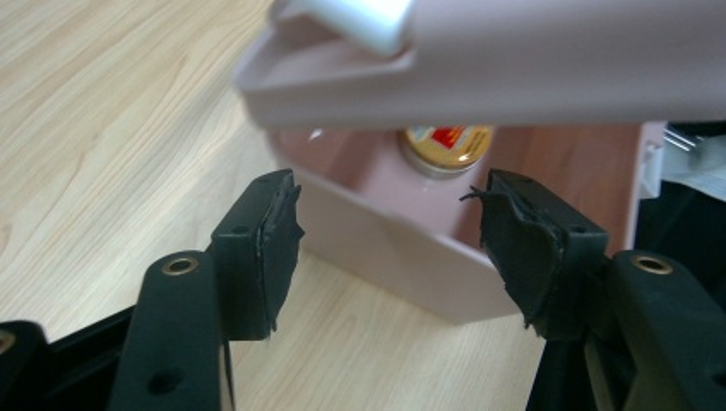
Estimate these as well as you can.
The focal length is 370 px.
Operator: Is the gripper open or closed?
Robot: It's open.
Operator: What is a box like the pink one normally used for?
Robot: It is normally used for storing and carrying things.
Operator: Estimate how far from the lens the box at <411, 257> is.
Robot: 17.3 cm
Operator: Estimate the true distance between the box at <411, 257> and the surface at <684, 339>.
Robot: 12.2 cm
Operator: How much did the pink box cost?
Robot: Can't tell from the photo.
